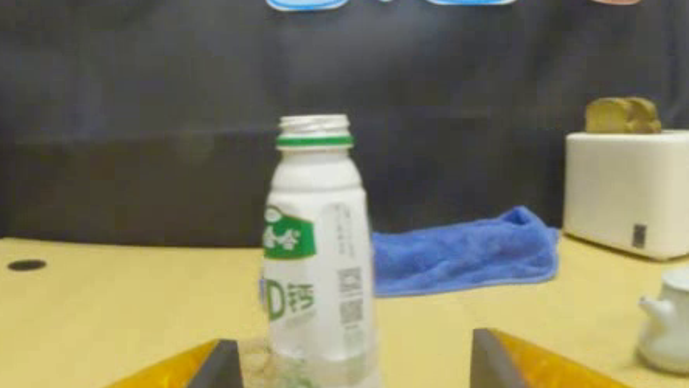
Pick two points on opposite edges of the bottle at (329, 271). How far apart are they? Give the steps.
Real span ~ 5.7 cm
Edges: (263, 277), (371, 268)
Span in the image = sqrt((371 - 263)**2 + (277 - 268)**2) = 108 px
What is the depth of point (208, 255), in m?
0.68
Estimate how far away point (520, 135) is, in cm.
72.0
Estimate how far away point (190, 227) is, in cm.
70.2
